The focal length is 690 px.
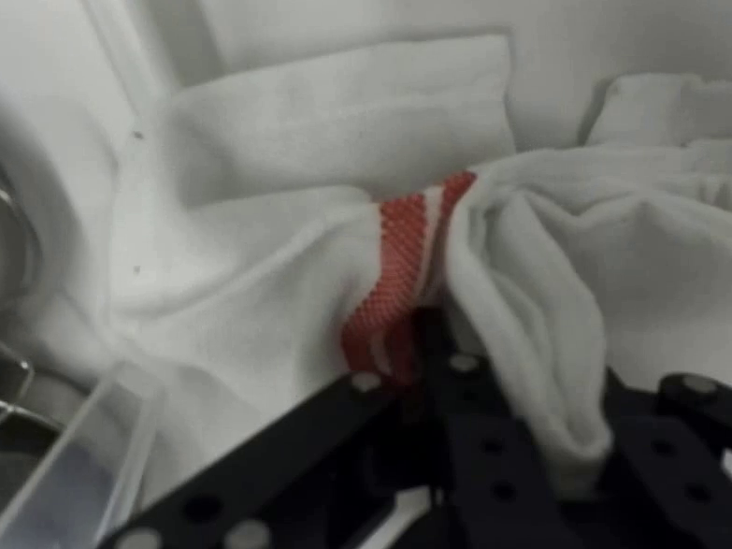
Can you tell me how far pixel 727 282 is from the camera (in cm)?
17.3

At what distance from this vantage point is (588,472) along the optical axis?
110 millimetres

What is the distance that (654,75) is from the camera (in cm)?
16.9

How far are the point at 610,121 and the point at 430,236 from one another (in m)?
0.056

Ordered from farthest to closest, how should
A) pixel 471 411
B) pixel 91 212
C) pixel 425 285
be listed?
pixel 91 212
pixel 425 285
pixel 471 411

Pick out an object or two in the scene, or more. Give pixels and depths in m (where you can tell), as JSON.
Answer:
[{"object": "white towel", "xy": [277, 267], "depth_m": 0.155}, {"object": "clear plastic container", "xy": [61, 482]}]

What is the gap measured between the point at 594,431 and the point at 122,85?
0.460 feet

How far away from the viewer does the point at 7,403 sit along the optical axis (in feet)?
0.677

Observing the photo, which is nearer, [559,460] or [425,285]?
[559,460]

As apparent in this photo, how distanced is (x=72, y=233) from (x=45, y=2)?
64 mm

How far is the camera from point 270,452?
10.1 cm

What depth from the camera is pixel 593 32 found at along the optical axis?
170 mm

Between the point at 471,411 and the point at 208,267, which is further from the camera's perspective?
the point at 208,267

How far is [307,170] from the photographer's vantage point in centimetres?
16.5

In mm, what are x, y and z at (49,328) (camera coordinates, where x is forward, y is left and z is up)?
(216, 101, -17)

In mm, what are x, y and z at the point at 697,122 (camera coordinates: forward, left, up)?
(165, -79, 37)

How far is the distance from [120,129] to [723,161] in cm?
15.3

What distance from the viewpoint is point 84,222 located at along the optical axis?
198 millimetres
